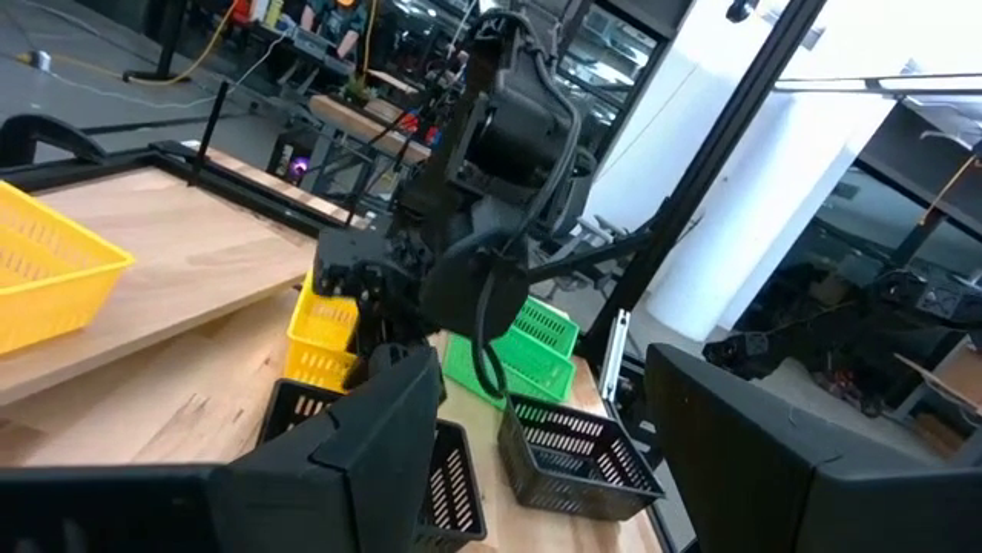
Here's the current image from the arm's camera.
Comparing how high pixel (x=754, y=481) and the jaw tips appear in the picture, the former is lower.
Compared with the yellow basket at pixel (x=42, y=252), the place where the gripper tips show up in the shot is lower.
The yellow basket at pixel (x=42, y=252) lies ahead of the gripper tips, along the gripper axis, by 21.7 centimeters.
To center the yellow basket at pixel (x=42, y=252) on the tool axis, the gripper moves 31.3 centimeters left and 3.8 centimeters down.
